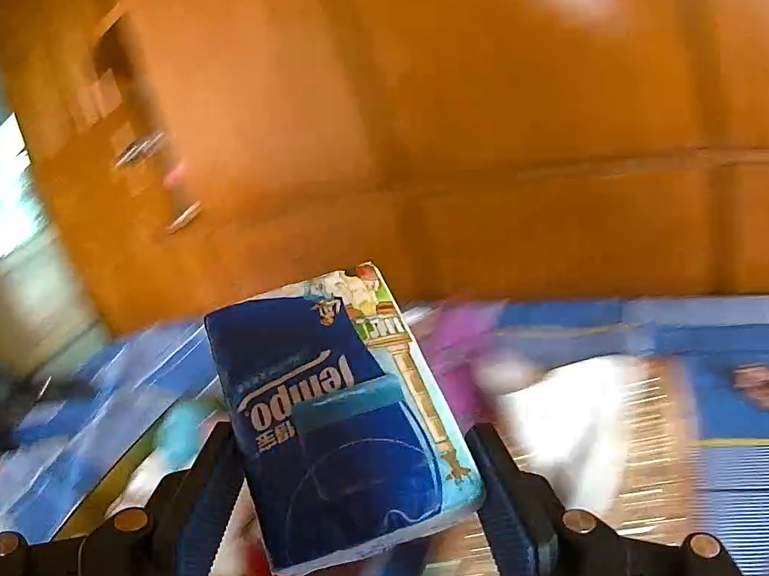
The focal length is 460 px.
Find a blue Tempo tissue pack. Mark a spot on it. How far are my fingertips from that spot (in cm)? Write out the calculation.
Where the fingertips would meet: pixel (356, 433), depth: about 12.9 cm
Blue Tempo tissue pack: pixel (356, 458), depth: about 10.6 cm
Forward = object depth - fingertip depth = 10.6 - 12.9 = -2.3 cm
Right of the fingertips: about 0.0 cm
Down from the fingertips: about 0.0 cm
Straight-line distance = sqrt(forward^2 + right^2 + down^2) = sqrt((-2.3)^2 + 0.0^2 + 0.0^2) = 2.3 cm
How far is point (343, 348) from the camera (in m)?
0.126
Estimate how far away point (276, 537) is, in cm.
10.0
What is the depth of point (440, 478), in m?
0.100
